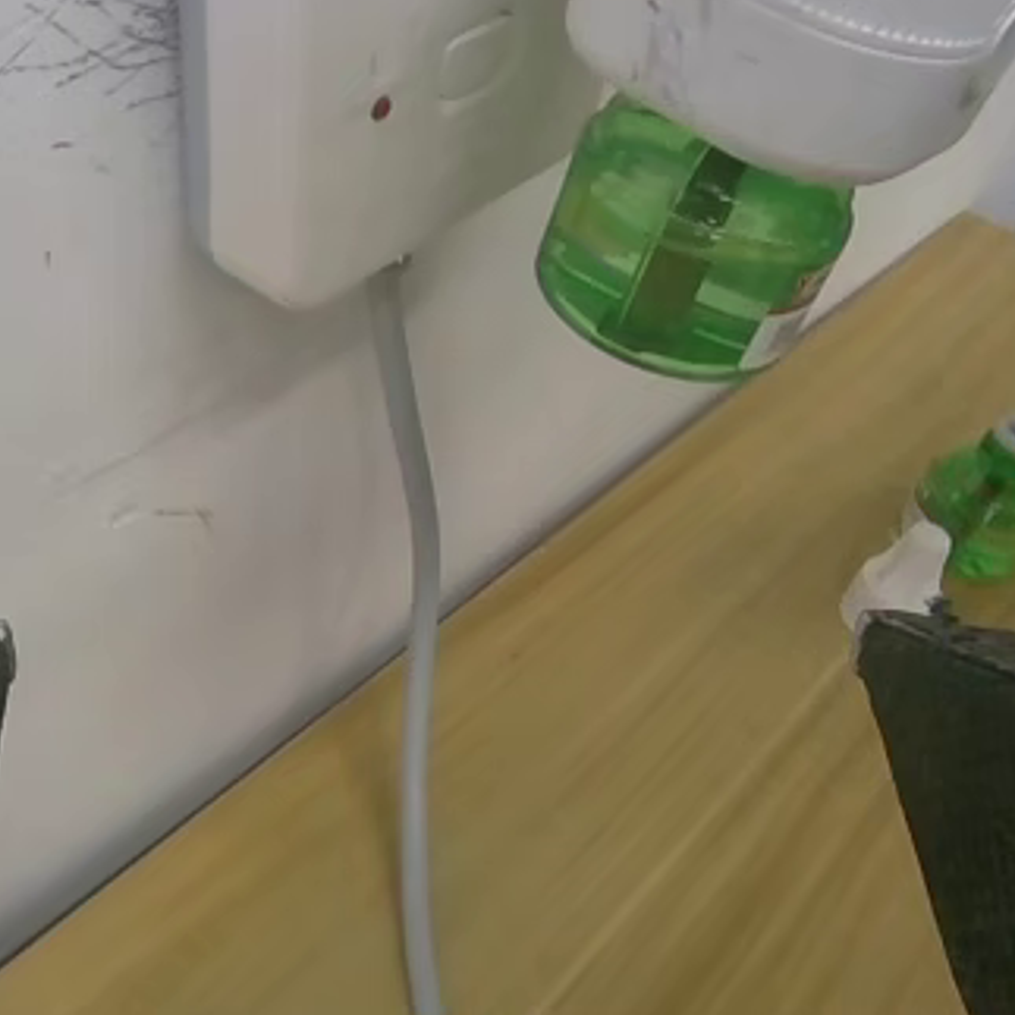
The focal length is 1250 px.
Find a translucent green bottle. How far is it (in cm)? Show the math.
Position in the image: (686, 256)
Endpoints: (558, 200), (810, 306)
Span in the image = sqrt((810 - 558)^2 + (306 - 200)^2) = 273 px
Actual span: about 4.1 cm
Distance = focal length * actual span / span in the image = 1250 * 4.1 / 273 = 18.8 cm
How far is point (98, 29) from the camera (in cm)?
18.8
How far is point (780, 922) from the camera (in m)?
0.329
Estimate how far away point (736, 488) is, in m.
0.450
